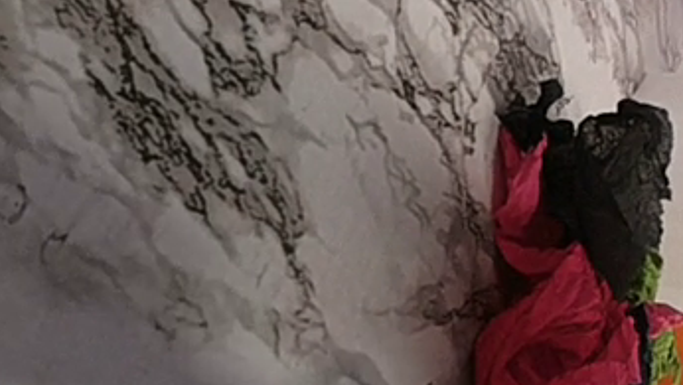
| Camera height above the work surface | 3.9 in |
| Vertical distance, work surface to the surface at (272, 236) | 0.0 in |
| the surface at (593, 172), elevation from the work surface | 1.4 in |
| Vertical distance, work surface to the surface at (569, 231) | 1.0 in |
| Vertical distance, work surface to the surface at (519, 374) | 0.7 in |
